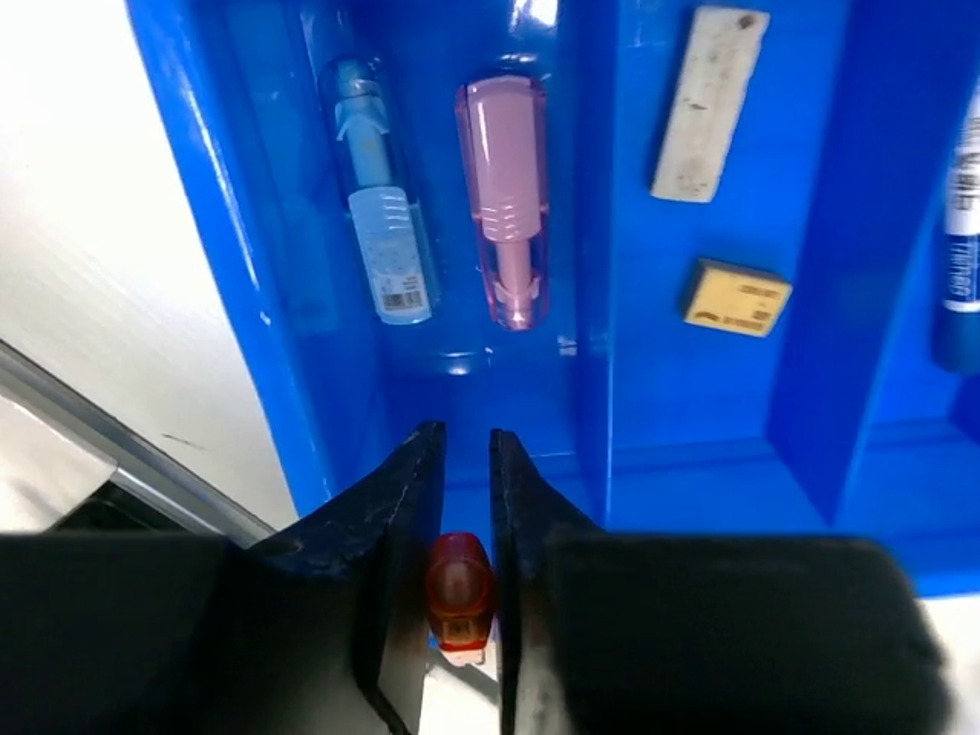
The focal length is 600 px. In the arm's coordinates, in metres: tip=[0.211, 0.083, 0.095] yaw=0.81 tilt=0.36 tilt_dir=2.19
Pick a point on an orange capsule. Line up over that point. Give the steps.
Orange capsule: pixel (457, 579)
Where the gripper would land: (465, 440)
Error right in the image ≈ -0.003 m
Error up in the image ≈ 0.004 m
Image right, in the arm's axes = (cos(yaw), sin(yaw)) = (cos(0.81), sin(0.81)) = (0.689, 0.724)
Image up, in the arm's axes = (-sin(yaw), cos(yaw)) = (-0.724, 0.689)
Move = error right × image right + error up × image up = -0.003 × (0.689, 0.724) + 0.004 × (-0.724, 0.689) = (-0.005, 0.001) m
Goal = tip + move = (0.211, 0.083) + (-0.005, 0.001) = (0.206, 0.084) m
Distance to move = √((-0.005)² + 0.001²) = 0.005 m
Lined up to begin with (within 0.02 m)? 0.005 < 0.02, so yes
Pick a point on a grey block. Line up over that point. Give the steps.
Grey block: pixel (705, 100)
Where the gripper would land: (465, 440)
Error right in the image ≈ 0.074 m
Error up in the image ≈ 0.070 m
Image right, in the arm's axes = (cos(yaw), sin(yaw)) = (cos(0.81), sin(0.81)) = (0.689, 0.724)
Image up, in the arm's axes = (-sin(yaw), cos(yaw)) = (-0.724, 0.689)
Move = error right × image right + error up × image up = 0.074 × (0.689, 0.724) + 0.070 × (-0.724, 0.689) = (0.000, 0.102) m
Goal = tip + move = (0.211, 0.083) + (0.000, 0.102) = (0.211, 0.185) m
Distance to move = √(0.000² + 0.102²) = 0.102 m
Lined up to begin with (within 0.02 m)? 0.102 ≥ 0.02, so no
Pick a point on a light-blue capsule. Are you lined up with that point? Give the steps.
Light-blue capsule: pixel (385, 230)
Where the gripper would land: (465, 440)
Error right in the image ≈ -0.023 m
Error up in the image ≈ 0.032 m
Image right, in the arm's axes = (cos(yaw), sin(yaw)) = (cos(0.81), sin(0.81)) = (0.689, 0.724)
Image up, in the arm's axes = (-sin(yaw), cos(yaw)) = (-0.724, 0.689)
Move = error right × image right + error up × image up = -0.023 × (0.689, 0.724) + 0.032 × (-0.724, 0.689) = (-0.039, 0.005) m
Goal = tip + move = (0.211, 0.083) + (-0.039, 0.005) = (0.172, 0.088) m
Distance to move = √((-0.039)² + 0.005²) = 0.039 m
Lined up (within 0.02 m)? 0.039 ≥ 0.02, so no
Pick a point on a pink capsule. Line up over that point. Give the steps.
Pink capsule: pixel (506, 201)
Where the gripper would land: (465, 440)
Error right in the image ≈ 0.015 m
Error up in the image ≈ 0.042 m
Image right, in the arm's axes = (cos(yaw), sin(yaw)) = (cos(0.81), sin(0.81)) = (0.689, 0.724)
Image up, in the arm's axes = (-sin(yaw), cos(yaw)) = (-0.724, 0.689)
Move = error right × image right + error up × image up = 0.015 × (0.689, 0.724) + 0.042 × (-0.724, 0.689) = (-0.020, 0.040) m
Goal = tip + move = (0.211, 0.083) + (-0.020, 0.040) = (0.191, 0.123) m
Distance to move = √((-0.020)² + 0.040²) = 0.045 m
Lined up to begin with (within 0.02 m)? 0.045 ≥ 0.02, so no
